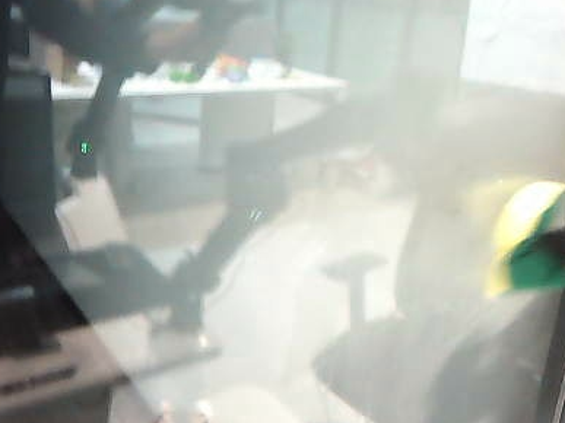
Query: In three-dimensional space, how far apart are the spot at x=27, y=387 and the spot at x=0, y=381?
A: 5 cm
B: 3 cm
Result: A: 5 cm
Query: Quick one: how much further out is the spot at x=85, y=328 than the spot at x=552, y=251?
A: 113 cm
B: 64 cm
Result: B: 64 cm
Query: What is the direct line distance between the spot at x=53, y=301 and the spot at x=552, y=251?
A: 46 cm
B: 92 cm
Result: B: 92 cm
